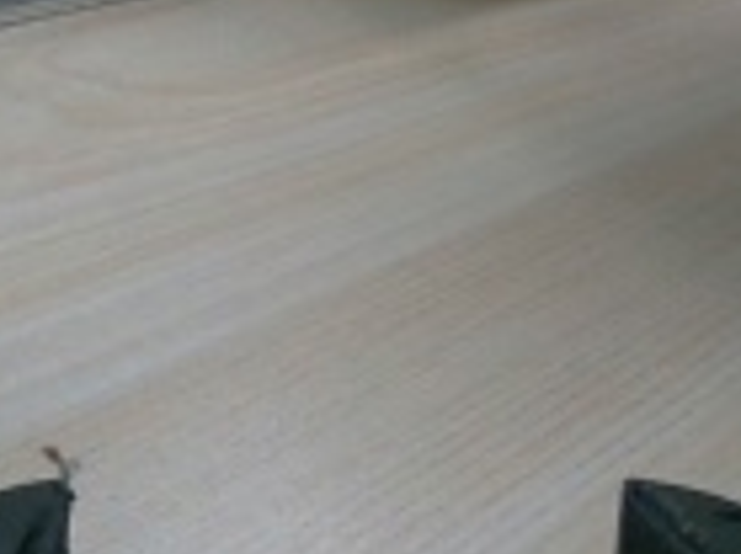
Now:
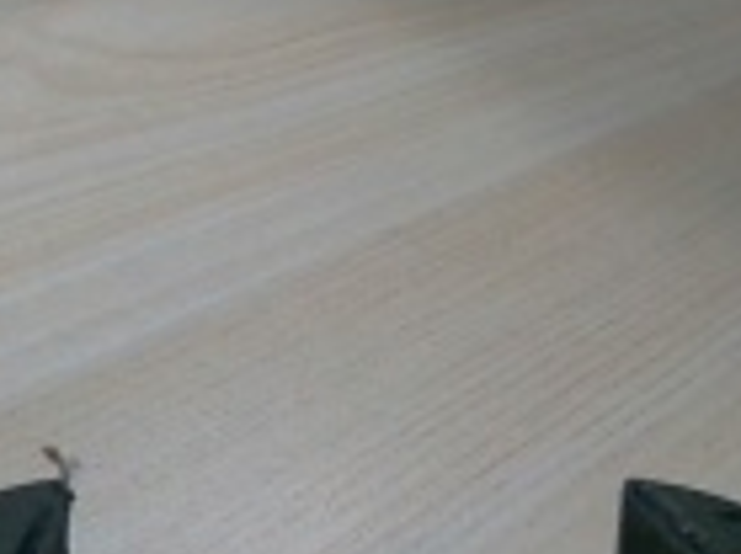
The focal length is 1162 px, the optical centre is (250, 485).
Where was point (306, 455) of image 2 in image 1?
[315, 485]
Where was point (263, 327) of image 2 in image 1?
[274, 358]
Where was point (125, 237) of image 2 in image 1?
[138, 269]
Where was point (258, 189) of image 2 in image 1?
[269, 221]
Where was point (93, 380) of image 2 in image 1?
[107, 411]
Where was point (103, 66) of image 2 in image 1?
[117, 100]
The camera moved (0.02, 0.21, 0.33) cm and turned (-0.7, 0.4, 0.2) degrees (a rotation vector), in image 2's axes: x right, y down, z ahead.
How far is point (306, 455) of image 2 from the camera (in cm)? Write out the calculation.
Match in image 1: (315, 485)
Lens distortion: small
With the camera's turn undone = (315, 485) rotated by (0.7, -0.4, -0.2) degrees = (307, 471)
Disparity in y = 471 - 455 = 16 px
Pixels from centre = 471 - 485 = -14 px
Depth = (focal length * move down - pixels from centre * move ahead) / disparity = (1162 * 0.21 - (-14) * 0.33) / 16 = (244.02 - (-4.62)) / 16 = 248.64 / 16 = 15.5 cm
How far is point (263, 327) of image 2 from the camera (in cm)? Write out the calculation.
Match in image 1: (274, 358)
Lens distortion: small
With the camera's turn undone = (274, 358) rotated by (0.7, -0.4, -0.2) degrees = (265, 344)
Disparity in y = 344 - 327 = 17 px
Pixels from centre = 344 - 485 = -141 px
Depth = (focal length * move down - pixels from centre * move ahead) / disparity = (1162 * 0.21 - (-141) * 0.33) / 17 = (244.02 - (-46.53)) / 17 = 290.55 / 17 = 17.1 cm
